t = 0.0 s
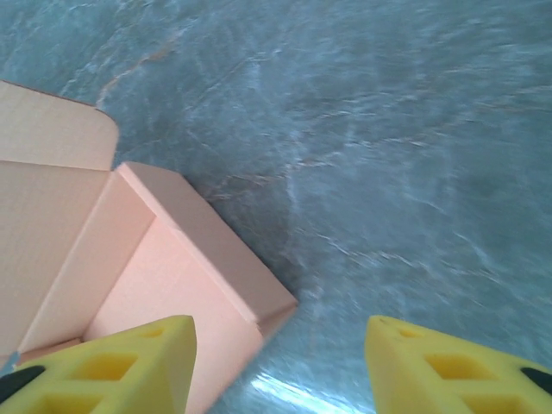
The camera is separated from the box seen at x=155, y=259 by 20.6 cm.
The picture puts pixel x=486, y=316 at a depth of 12.8 cm.
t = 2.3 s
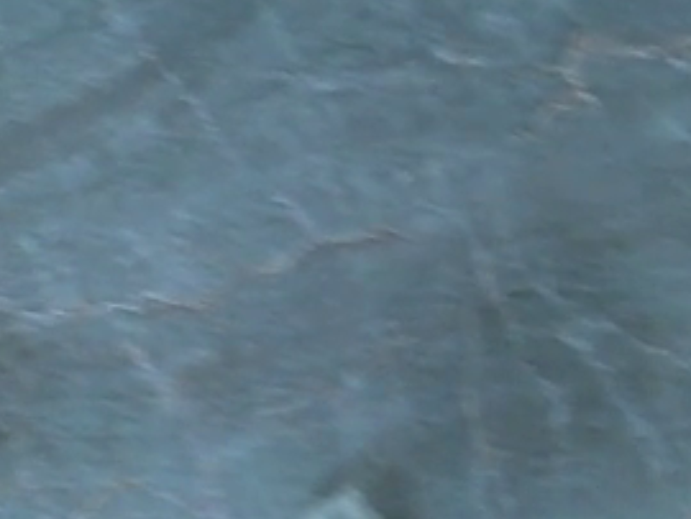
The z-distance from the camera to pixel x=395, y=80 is 14.9 cm.
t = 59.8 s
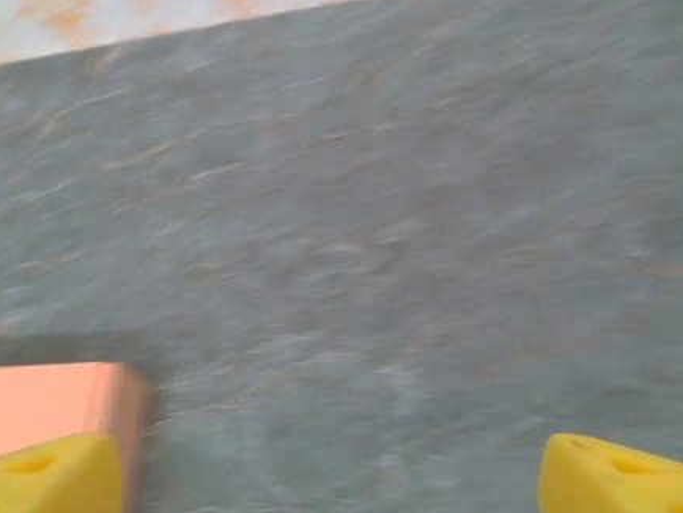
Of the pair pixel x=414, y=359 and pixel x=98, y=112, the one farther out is pixel x=98, y=112.
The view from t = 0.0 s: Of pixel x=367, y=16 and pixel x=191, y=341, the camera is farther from pixel x=367, y=16.
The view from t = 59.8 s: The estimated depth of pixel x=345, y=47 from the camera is 44.0 cm.
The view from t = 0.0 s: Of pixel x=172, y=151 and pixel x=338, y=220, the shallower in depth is pixel x=338, y=220.
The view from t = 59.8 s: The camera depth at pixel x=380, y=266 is 34.7 cm.
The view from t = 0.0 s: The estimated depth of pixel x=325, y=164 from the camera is 15.9 cm.
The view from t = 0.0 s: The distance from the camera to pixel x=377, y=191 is 14.8 cm.
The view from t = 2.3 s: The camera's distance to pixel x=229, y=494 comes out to 15.0 cm.
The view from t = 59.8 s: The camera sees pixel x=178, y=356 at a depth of 33.9 cm.
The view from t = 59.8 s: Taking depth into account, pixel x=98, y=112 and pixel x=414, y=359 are 30.0 cm apart.
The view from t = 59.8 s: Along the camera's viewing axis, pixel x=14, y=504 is 6.9 cm out.
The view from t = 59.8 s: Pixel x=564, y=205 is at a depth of 34.8 cm.
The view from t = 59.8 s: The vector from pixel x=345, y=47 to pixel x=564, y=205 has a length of 19.6 cm.
